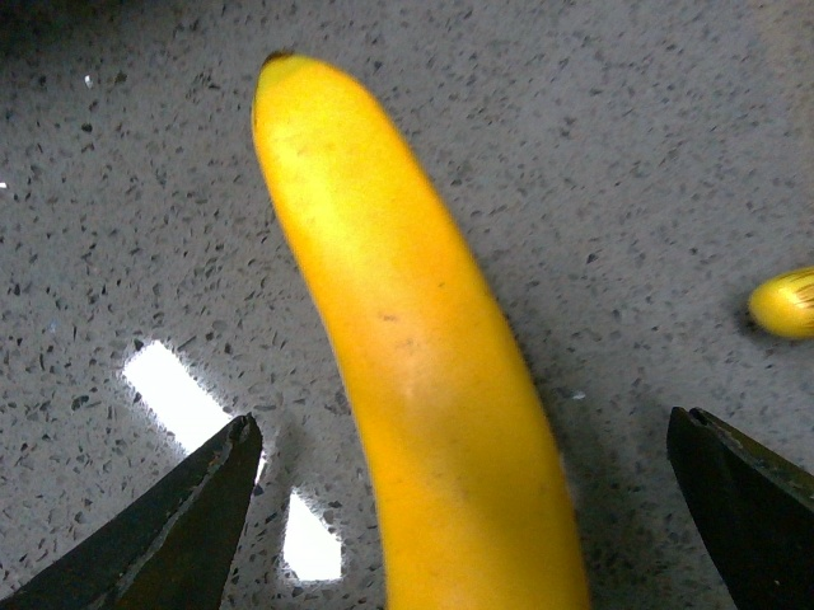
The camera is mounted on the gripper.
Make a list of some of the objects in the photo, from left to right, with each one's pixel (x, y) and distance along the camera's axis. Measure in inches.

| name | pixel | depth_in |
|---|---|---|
| small yellow object | [475, 510] | 3.2 |
| small yellow object | [784, 305] | 4.5 |

